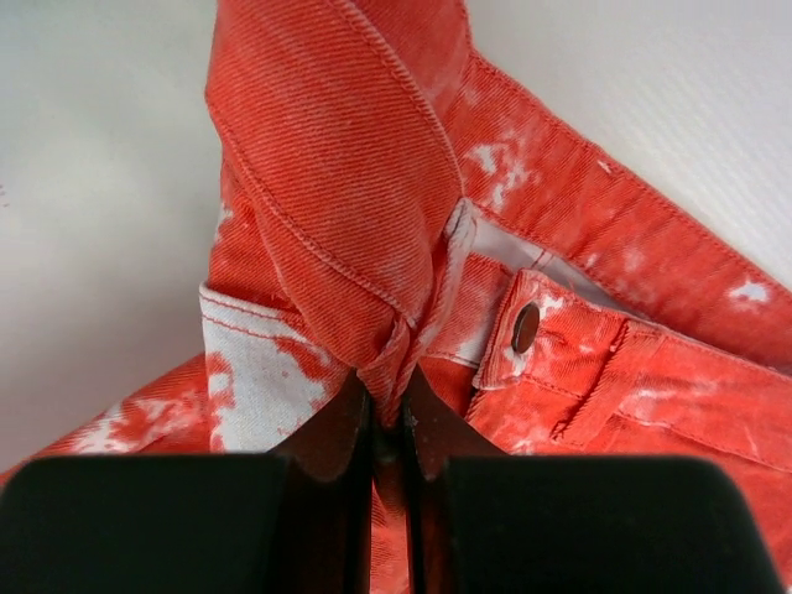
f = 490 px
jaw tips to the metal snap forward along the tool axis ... 3 centimetres
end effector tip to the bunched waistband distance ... 6 centimetres
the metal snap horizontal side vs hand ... Right
